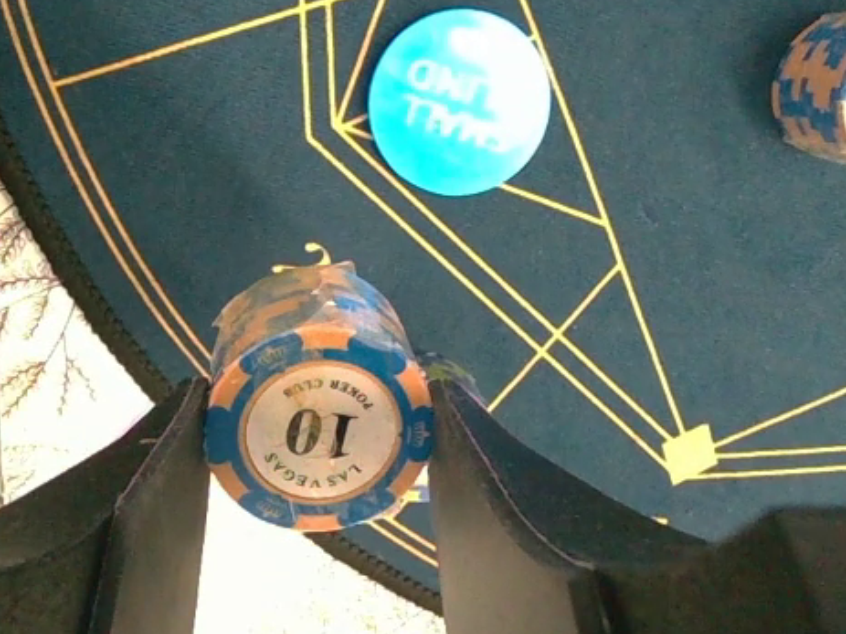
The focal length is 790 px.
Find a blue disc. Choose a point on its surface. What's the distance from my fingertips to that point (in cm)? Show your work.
Where the fingertips would meet: pixel (326, 387), depth: about 14.9 cm
Blue disc: pixel (461, 79), depth: about 21.2 cm
Ahead = object depth - fingertip depth = 21.2 - 14.9 = 6.3 cm
Right of the fingertips: about 3.5 cm
Down from the fingertips: about -7.5 cm
Distance = sqrt(ahead^2 + right^2 + down^2) = sqrt(6.3^2 + 3.5^2 + (-7.5)^2) = 10.4 cm
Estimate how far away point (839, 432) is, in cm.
25.5
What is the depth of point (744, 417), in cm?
25.2
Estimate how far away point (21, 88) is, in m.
0.213
